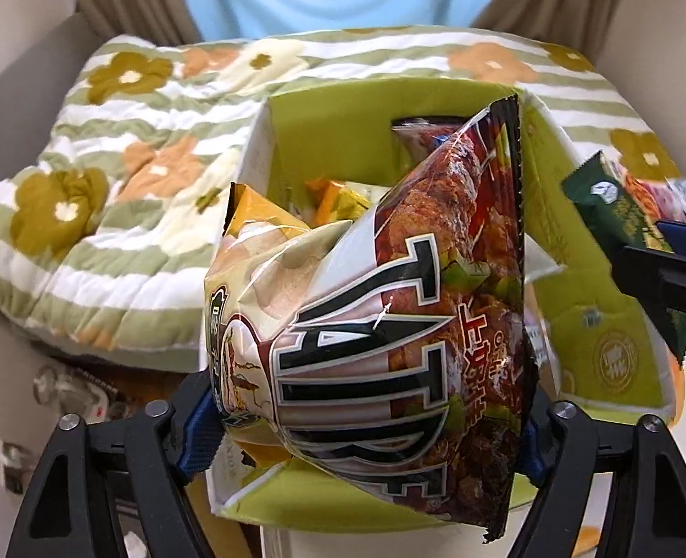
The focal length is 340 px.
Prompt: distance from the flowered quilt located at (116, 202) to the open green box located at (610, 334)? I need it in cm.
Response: 83.6cm

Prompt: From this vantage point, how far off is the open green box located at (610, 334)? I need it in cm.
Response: 17.4cm

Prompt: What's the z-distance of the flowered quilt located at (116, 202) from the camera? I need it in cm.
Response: 61.1cm

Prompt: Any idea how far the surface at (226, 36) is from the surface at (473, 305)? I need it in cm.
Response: 159.2cm

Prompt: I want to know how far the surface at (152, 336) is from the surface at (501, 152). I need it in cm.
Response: 57.8cm

